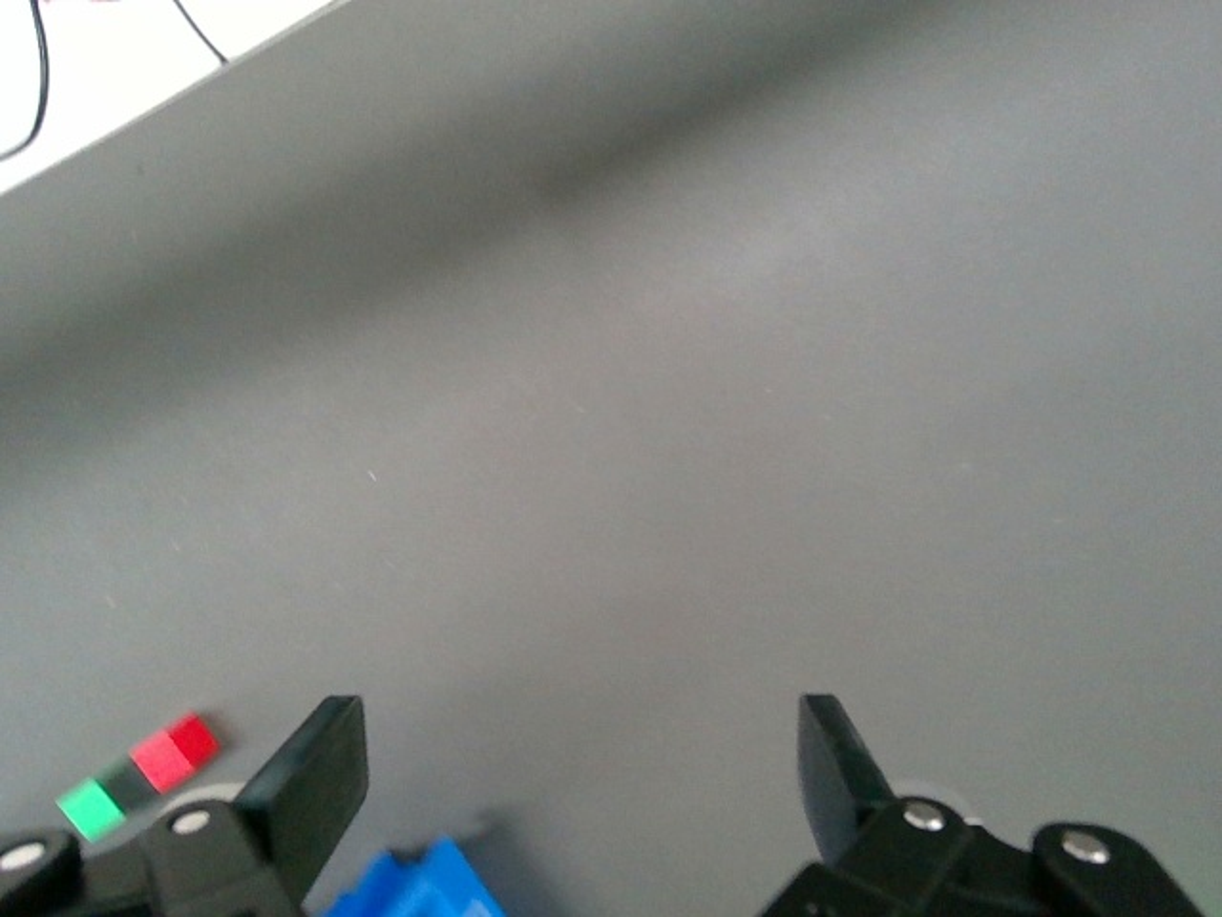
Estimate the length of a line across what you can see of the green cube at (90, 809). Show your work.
Real span: about 4.2 cm
Endpoints: (75, 790), (108, 832)
Span in the image = sqrt((108 - 75)^2 + (832 - 790)^2) = 53 px
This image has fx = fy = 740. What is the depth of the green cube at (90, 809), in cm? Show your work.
Depth = focal length * real span / span in the image = 740 * 4.2 / 53 = 58.6 cm
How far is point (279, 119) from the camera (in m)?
0.52
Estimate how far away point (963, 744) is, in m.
0.59
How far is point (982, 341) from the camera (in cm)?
55.0
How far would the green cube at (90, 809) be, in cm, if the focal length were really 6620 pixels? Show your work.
Depth = focal length * real span / span in the image = 6620 * 4.2 / 53 = 524.6 cm
